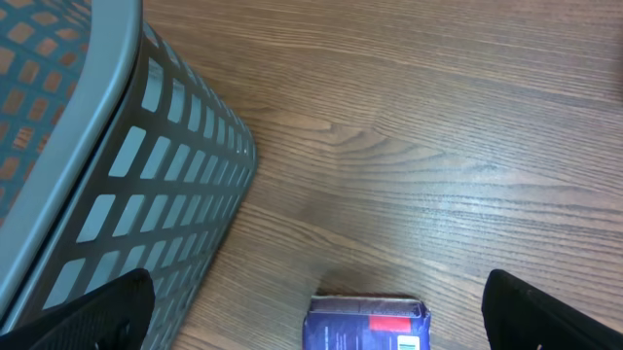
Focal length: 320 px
**Question:** Give the horizontal offset in the image from the fingertips to the grey plastic basket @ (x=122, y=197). Use millimeters. Format: JSON Positive means left.
**Answer:** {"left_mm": 102}

**Question:** How far is the grey plastic basket in front of your fingers, counting only the direction they point in millimeters? Format: JSON
**Answer:** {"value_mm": 75}

